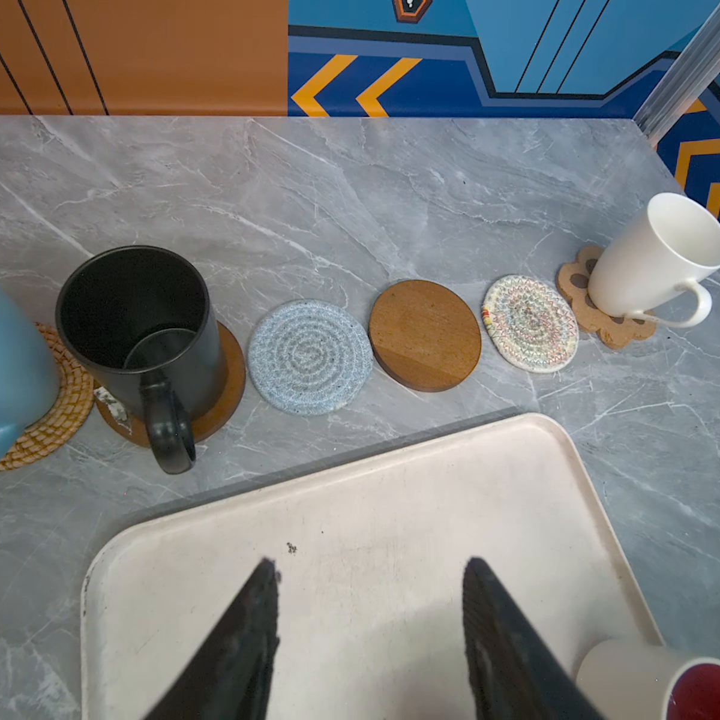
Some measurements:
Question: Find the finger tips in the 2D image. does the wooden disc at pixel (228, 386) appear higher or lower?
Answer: Higher.

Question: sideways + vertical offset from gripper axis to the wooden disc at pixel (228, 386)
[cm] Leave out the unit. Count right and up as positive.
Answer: (-11.2, -7.9)

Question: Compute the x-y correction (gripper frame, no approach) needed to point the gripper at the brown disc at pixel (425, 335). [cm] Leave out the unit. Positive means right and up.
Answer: (5.3, -6.8)

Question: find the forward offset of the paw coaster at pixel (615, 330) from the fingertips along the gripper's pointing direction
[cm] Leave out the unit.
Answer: 33.2

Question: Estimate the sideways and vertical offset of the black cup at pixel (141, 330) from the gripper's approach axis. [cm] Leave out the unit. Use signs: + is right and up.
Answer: (-17.6, -3.9)

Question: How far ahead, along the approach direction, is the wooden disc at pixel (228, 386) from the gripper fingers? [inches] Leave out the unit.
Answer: 8.6

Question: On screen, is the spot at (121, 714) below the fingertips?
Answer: Yes.

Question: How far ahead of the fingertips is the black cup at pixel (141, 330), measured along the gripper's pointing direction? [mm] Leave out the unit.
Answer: 228

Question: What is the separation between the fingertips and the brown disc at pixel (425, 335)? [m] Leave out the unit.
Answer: 0.296

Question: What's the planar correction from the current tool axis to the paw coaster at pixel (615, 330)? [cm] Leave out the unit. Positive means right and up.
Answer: (26.6, -8.6)

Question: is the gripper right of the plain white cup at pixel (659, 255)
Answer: No.

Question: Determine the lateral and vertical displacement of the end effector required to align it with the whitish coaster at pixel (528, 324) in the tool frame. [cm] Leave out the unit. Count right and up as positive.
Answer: (16.5, -7.4)

